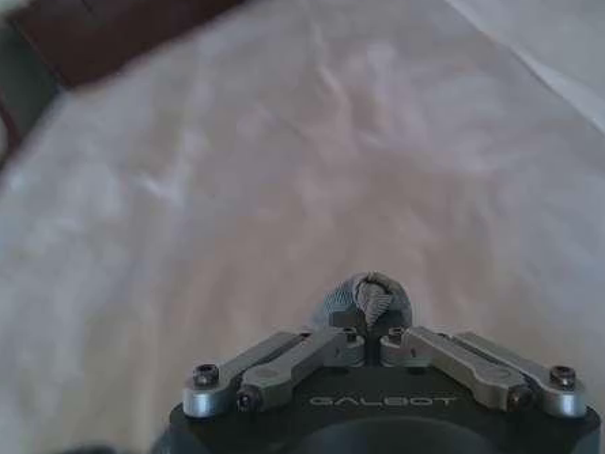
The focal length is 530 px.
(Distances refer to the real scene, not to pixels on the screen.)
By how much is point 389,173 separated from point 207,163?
0.309 meters

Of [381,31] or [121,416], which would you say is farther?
[381,31]

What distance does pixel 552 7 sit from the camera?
58.7 cm

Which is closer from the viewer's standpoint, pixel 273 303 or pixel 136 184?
pixel 273 303

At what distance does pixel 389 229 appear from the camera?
526 millimetres

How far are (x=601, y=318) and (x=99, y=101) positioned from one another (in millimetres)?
1382

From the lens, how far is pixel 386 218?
21.27 inches

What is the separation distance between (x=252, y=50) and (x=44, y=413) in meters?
0.868

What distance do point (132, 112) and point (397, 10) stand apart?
24.49 inches

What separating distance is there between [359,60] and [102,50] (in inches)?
99.37

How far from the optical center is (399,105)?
671 mm

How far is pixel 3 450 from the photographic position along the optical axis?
55.5cm

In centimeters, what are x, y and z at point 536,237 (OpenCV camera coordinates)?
(18.9, 0.8, 41.8)

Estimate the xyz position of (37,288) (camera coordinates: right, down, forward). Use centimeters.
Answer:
(-36.0, 8.3, 75.4)

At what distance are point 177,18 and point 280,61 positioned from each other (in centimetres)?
209.8

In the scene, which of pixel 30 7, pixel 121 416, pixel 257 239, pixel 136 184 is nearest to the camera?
pixel 121 416

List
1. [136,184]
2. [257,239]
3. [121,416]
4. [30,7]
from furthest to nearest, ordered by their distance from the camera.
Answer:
1. [30,7]
2. [136,184]
3. [257,239]
4. [121,416]

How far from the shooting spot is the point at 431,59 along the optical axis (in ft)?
2.297

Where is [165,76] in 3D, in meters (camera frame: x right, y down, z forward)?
(-0.335, -0.370, 1.310)

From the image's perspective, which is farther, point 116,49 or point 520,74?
point 116,49

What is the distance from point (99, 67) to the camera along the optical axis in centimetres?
298.9

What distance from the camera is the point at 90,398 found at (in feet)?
1.823

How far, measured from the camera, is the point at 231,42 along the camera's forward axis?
130.5cm
